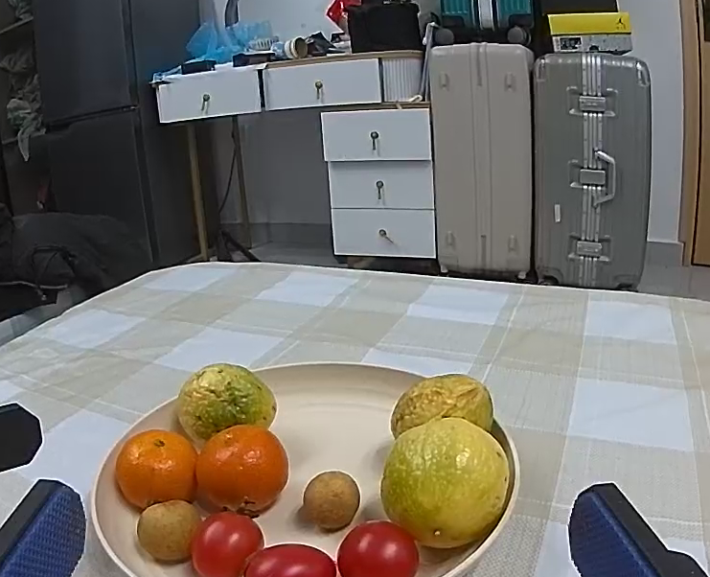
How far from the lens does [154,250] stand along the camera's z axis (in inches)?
82.64

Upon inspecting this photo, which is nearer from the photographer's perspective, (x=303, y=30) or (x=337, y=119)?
(x=337, y=119)

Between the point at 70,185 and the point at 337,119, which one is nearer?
the point at 337,119

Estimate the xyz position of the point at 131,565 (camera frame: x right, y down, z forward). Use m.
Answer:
(-0.089, 0.110, 0.205)

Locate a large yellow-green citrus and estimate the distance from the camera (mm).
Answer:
(444, 480), 211 mm

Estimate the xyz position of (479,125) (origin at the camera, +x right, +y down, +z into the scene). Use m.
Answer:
(0.360, -0.473, 1.630)

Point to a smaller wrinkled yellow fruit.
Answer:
[441,405]

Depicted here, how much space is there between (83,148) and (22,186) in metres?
0.575

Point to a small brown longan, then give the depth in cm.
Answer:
(169, 530), 21.8 cm

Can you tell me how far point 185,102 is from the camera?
6.199 feet

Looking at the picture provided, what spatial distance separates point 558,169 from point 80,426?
150.9cm

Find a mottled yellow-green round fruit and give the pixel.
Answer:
[226, 401]

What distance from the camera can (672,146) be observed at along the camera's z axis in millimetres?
1854

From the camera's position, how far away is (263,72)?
5.820 feet

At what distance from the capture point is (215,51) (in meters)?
1.996

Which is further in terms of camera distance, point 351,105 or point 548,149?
point 351,105

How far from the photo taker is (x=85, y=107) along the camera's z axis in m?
2.036

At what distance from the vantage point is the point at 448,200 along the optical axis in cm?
174.2

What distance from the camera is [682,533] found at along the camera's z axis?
0.223 meters

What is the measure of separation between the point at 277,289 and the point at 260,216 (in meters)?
1.899

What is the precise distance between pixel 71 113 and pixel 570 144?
182.5cm
